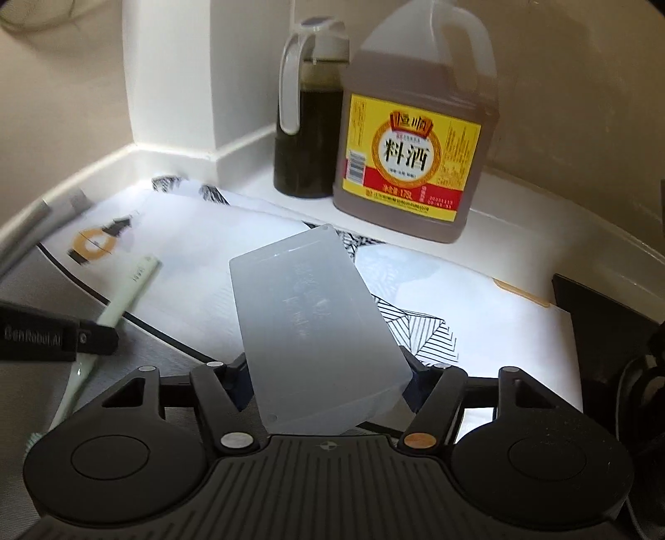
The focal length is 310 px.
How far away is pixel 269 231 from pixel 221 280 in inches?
2.28

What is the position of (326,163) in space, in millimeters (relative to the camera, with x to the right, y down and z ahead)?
(-5, -118, 304)

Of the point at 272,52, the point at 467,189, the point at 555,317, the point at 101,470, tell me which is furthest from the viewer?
the point at 272,52

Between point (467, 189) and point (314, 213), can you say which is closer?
point (467, 189)

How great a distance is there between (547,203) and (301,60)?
1.024 ft

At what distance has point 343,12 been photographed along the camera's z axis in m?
0.26

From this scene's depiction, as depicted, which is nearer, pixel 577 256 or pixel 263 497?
pixel 263 497

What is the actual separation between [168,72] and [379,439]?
351mm

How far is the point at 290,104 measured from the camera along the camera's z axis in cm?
24.5

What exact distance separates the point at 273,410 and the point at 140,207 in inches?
11.86

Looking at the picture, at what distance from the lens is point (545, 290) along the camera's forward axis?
25.1cm

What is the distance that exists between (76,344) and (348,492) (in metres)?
0.16

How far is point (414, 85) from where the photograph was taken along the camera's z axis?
0.21 meters

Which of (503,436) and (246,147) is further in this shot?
(246,147)

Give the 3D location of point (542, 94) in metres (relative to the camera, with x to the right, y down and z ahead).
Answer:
(0.231, -0.202, 0.240)

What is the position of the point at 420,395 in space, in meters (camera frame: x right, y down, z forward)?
(0.028, 0.037, 0.091)

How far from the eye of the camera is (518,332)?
0.19 m

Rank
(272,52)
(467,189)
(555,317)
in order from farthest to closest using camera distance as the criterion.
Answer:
(272,52) > (467,189) > (555,317)

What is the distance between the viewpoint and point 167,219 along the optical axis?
0.880 ft

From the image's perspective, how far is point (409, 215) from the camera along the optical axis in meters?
0.28

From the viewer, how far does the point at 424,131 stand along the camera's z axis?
8.89 inches

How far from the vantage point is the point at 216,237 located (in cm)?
24.3

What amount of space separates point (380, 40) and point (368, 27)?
107 mm
